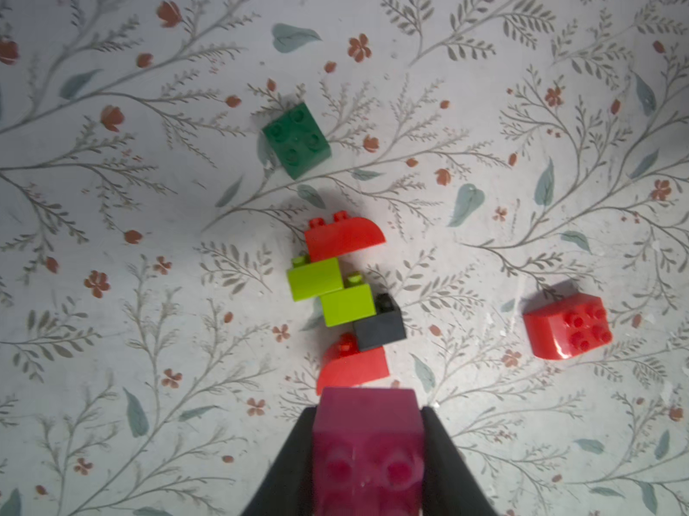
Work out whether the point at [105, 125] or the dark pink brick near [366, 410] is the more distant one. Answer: The point at [105, 125]
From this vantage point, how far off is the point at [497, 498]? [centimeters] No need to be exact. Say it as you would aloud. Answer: Twenty-two centimetres
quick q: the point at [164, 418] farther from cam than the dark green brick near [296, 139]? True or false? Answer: True
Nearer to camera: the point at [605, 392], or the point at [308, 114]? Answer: The point at [308, 114]
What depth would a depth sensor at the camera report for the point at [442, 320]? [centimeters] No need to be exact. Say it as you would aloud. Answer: Twenty-one centimetres
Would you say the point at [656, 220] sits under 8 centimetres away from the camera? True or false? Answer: False
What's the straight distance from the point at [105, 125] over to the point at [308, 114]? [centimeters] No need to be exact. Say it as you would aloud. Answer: Fourteen centimetres
